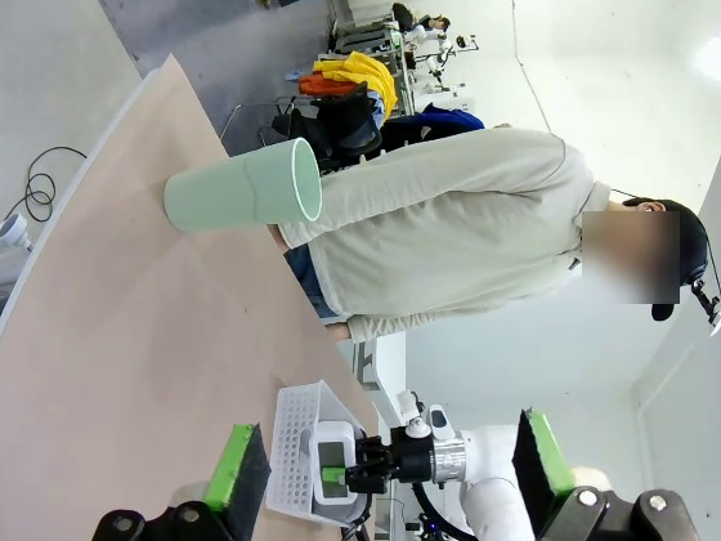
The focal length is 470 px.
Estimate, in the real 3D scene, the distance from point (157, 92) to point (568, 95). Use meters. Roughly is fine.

4.8 meters.

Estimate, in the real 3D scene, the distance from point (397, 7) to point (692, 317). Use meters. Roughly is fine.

4.0 meters.

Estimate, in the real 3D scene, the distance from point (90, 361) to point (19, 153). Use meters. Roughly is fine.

1.1 meters.

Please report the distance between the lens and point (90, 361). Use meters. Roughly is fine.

0.3 meters.

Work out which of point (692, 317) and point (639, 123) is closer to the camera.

Point (692, 317).

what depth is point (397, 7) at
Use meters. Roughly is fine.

4.3 meters.

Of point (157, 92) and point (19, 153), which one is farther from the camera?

Point (19, 153).

